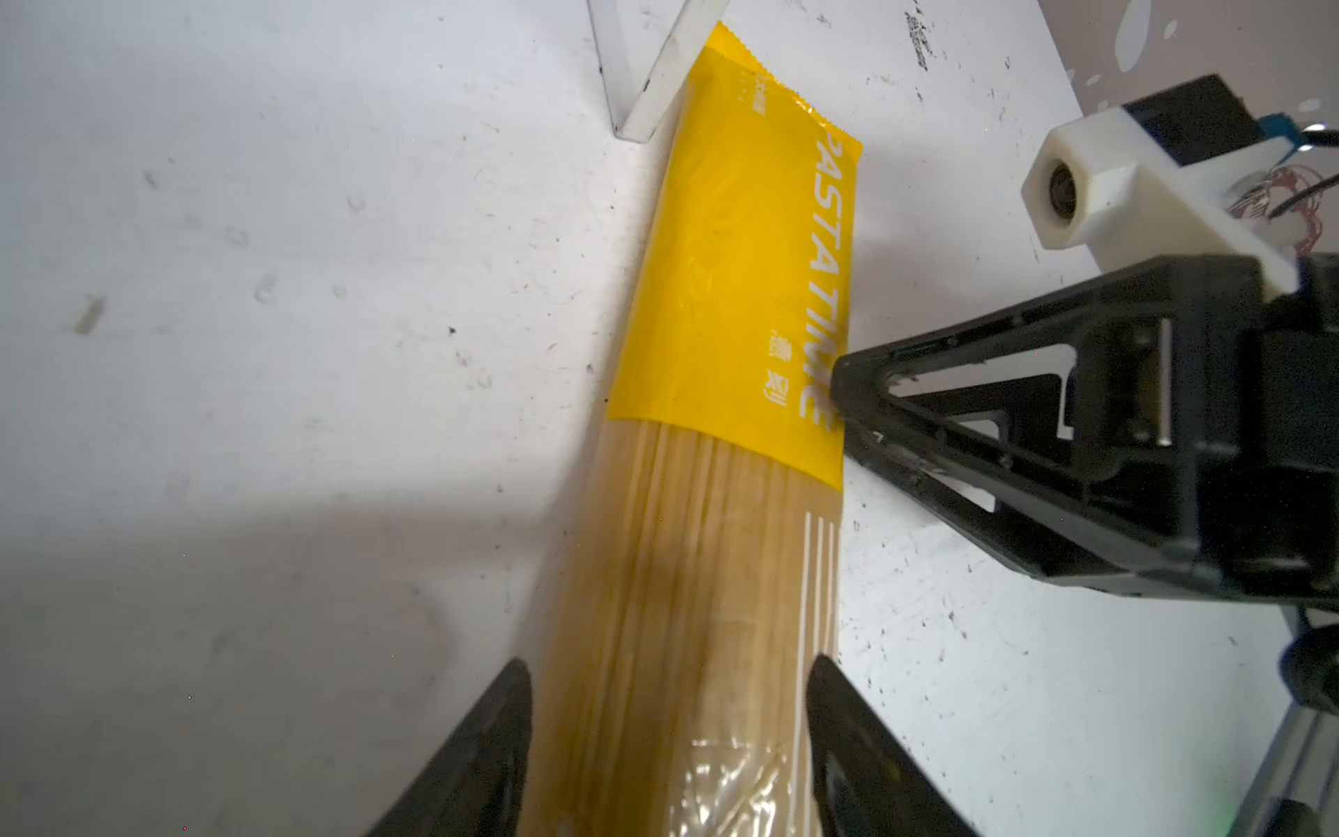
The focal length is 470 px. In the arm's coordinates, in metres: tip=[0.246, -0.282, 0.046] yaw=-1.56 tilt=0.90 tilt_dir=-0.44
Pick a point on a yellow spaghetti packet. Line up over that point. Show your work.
Yellow spaghetti packet: pixel (736, 333)
Spot straight below the gripper: (625, 666)
Gap right in the picture ≈ 0.032 m
Gap up in the picture ≈ 0.084 m
Picture right, in the arm's axes = (cos(yaw), sin(yaw)) = (cos(-1.56), sin(-1.56)) = (0.011, -1.000)
Picture up, in the arm's axes = (-sin(yaw), cos(yaw)) = (1.000, 0.011)
Move = gap right × picture right + gap up × picture up = 0.032 × (0.011, -1.000) + 0.084 × (1.000, 0.011) = (0.084, -0.031) m
Target = tip + move = (0.246, -0.282) + (0.084, -0.031) = (0.330, -0.313) m
Length of the move = √(0.084² + (-0.031)²) = 0.090 m
Lined up before moving (within 0.02 m)? 0.090 ≥ 0.02, so no
